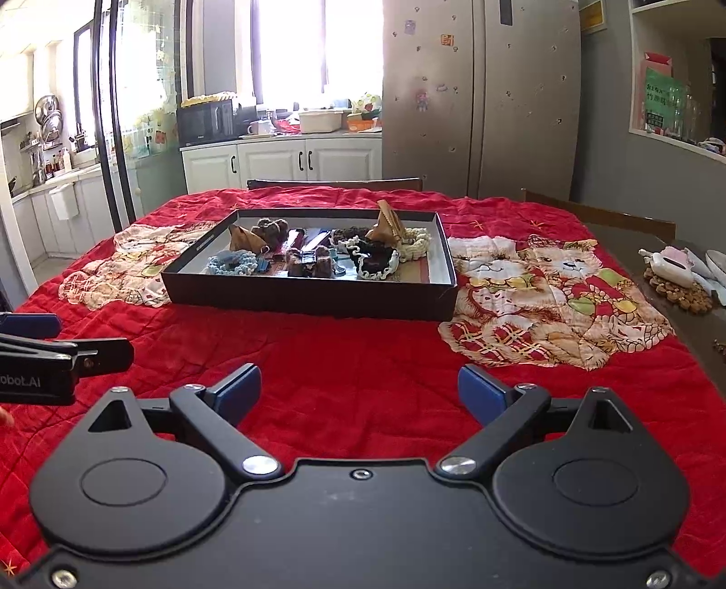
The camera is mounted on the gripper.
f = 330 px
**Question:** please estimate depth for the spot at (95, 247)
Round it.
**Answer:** It's 51 cm away.

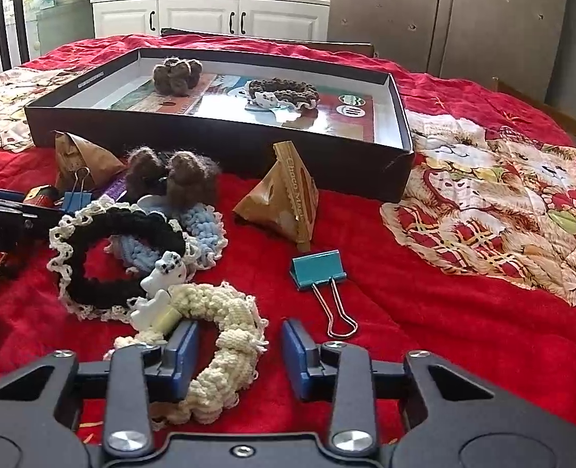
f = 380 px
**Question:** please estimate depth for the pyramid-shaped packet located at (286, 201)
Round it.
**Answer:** It's 21 cm away.

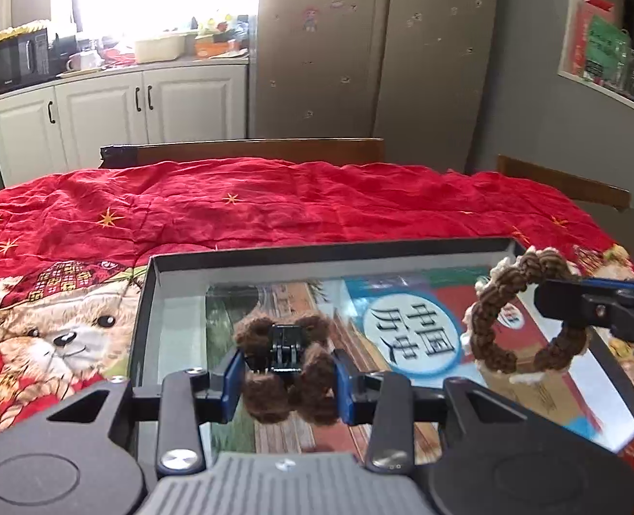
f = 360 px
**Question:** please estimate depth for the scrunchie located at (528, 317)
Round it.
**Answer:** It's 27 cm away.

